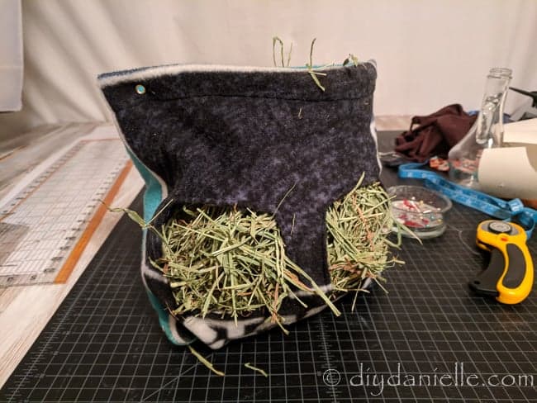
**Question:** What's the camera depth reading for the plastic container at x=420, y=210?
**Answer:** ~65.4 cm

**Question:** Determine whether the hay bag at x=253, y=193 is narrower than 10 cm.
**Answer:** no

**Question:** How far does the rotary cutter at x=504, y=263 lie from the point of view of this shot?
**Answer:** ~54.0 cm

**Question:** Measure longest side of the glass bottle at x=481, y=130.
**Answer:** ~19.6 cm

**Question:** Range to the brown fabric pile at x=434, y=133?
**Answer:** ~82.8 cm

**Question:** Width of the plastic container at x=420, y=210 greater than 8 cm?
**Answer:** yes

